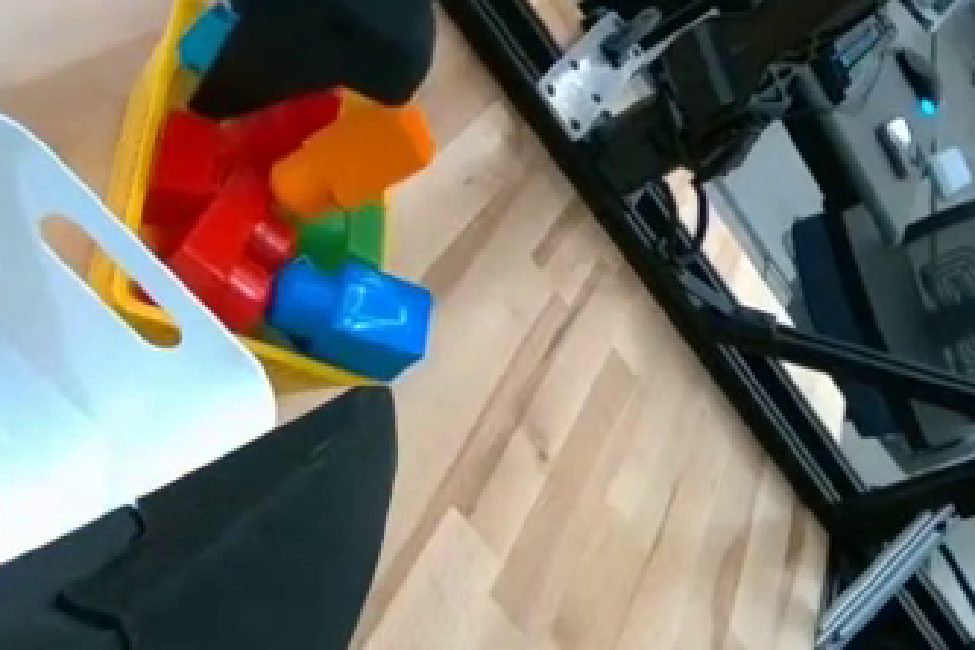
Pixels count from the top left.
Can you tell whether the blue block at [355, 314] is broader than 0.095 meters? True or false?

false

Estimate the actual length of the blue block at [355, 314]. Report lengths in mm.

~59 millimeters

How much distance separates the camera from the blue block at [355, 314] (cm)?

~35.5 centimeters

